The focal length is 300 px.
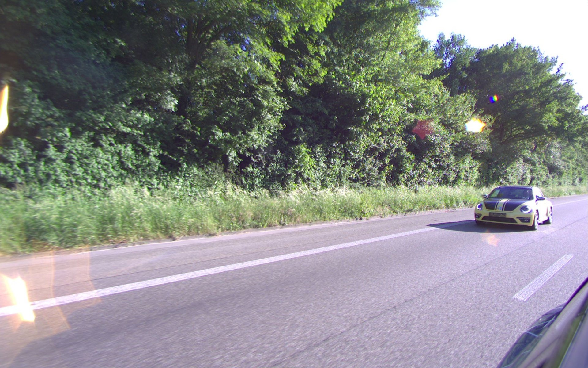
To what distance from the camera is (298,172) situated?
15064 millimetres

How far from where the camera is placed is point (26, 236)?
6.14 meters

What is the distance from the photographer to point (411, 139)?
72.9 feet

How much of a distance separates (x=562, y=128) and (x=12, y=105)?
46.7 m

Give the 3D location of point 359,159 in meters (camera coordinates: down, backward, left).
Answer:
(-1.25, -18.83, -4.28)

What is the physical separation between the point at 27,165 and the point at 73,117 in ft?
6.02

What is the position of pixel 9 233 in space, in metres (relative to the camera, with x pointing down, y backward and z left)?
(0.99, -5.96, 5.50)

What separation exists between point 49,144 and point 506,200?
1552 cm

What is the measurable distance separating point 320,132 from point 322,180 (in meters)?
2.41

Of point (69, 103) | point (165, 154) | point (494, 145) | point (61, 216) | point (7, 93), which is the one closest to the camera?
point (61, 216)

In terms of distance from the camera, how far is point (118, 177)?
9892 millimetres

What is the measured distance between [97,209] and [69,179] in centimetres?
223

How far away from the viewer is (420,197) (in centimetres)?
1694

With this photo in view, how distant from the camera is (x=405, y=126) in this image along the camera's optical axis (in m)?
23.6

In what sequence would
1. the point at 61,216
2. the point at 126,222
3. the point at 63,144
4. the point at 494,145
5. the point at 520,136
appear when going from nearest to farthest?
the point at 61,216 → the point at 126,222 → the point at 63,144 → the point at 494,145 → the point at 520,136

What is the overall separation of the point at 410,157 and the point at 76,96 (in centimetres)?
1858

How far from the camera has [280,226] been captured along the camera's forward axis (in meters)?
9.86

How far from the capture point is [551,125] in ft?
109

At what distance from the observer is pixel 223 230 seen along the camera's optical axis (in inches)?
339

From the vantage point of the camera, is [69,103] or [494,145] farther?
[494,145]

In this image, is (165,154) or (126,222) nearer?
(126,222)

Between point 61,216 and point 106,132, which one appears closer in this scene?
point 61,216

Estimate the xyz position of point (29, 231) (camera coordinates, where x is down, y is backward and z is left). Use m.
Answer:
(0.99, -6.18, 5.29)
